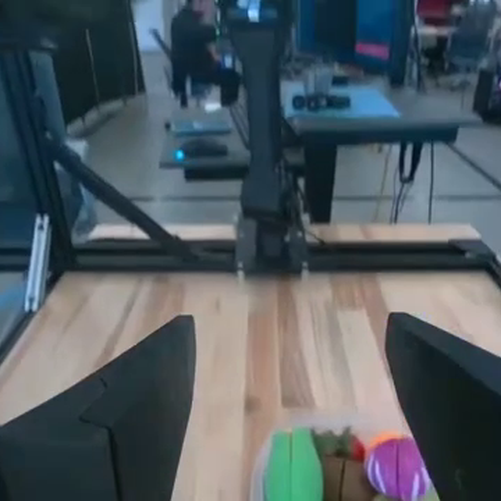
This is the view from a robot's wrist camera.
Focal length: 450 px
Looking down the gripper's axis, the fingertips are behind the purple ball by 18 cm.
Getting the TCP in line with the purple ball takes 11 cm to the right and 23 cm down.
